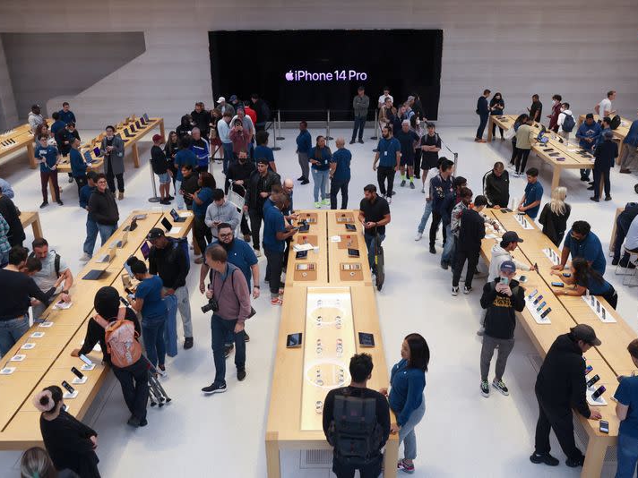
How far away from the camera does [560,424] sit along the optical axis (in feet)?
15.4

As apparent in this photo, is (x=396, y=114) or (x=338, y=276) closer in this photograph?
(x=338, y=276)

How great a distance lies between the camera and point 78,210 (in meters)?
10.9

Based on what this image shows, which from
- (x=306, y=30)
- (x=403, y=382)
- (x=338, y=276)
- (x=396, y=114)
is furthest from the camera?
(x=306, y=30)

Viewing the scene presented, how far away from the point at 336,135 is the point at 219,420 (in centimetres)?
1194

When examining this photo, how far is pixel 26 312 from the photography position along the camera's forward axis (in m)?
5.68

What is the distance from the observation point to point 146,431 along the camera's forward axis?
213 inches

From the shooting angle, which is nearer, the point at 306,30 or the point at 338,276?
the point at 338,276

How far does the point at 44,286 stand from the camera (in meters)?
6.03

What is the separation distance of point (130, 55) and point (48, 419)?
16.6m

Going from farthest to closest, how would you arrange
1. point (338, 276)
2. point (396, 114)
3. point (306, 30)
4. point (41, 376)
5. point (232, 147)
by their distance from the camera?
point (306, 30), point (396, 114), point (232, 147), point (338, 276), point (41, 376)

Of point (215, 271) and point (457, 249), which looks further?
point (457, 249)

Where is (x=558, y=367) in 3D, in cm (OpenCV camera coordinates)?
(189, 102, 448)

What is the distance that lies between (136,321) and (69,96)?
15069 millimetres

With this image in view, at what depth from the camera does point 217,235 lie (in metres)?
7.15

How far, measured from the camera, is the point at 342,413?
3.82 metres

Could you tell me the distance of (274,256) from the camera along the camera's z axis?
7.38m

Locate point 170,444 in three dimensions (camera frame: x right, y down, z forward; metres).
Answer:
(-1.37, 1.90, 5.26)

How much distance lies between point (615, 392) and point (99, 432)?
15.0ft

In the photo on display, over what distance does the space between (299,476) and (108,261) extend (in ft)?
12.2

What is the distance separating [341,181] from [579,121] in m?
9.43

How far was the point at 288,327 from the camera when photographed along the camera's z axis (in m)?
5.54

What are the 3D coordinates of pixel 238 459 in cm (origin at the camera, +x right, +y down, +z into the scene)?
(-71, 197, 506)
